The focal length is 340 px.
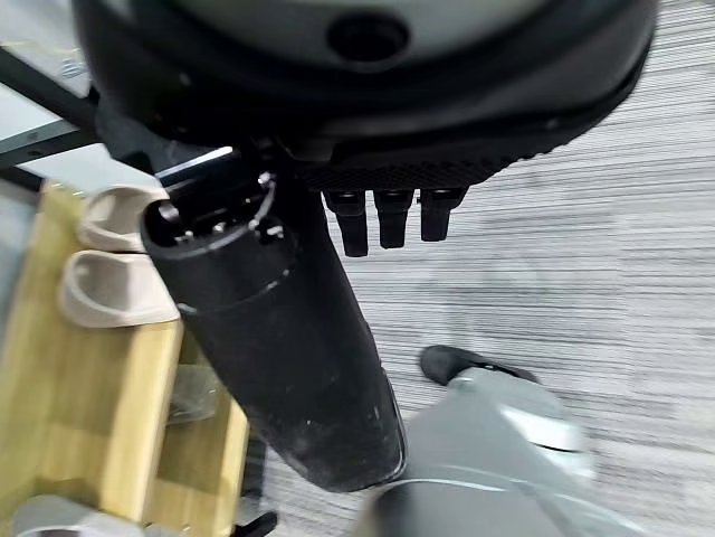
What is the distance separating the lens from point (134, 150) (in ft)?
0.199

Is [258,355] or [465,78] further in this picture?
[258,355]

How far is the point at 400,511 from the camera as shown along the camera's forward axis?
0.501 ft

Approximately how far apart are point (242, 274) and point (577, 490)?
14.3cm

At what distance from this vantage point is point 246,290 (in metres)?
0.064

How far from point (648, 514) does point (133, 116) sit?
2.408ft

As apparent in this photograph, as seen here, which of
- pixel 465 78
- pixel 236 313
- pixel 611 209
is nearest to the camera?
pixel 465 78

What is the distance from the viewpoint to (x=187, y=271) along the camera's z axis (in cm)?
6.1

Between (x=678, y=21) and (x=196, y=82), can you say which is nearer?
(x=196, y=82)

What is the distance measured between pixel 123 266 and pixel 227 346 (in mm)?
497

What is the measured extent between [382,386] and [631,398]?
0.609 m

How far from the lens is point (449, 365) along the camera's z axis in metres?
0.579

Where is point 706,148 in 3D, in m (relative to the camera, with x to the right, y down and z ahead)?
(0.582, -0.218, 0.547)

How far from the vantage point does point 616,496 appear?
50.0 cm

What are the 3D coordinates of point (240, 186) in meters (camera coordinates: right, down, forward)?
(-0.021, -0.017, 0.060)

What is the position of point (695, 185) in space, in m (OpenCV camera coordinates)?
(0.556, -0.154, 0.543)

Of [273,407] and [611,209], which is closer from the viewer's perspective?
[273,407]

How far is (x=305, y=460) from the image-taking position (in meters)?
0.092

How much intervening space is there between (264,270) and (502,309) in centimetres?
60.8

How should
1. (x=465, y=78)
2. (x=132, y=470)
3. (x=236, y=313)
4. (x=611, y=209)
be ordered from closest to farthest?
(x=465, y=78)
(x=236, y=313)
(x=132, y=470)
(x=611, y=209)

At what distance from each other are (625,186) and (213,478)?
88.5cm

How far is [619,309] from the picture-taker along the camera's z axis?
544 millimetres

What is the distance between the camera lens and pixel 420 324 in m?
0.643
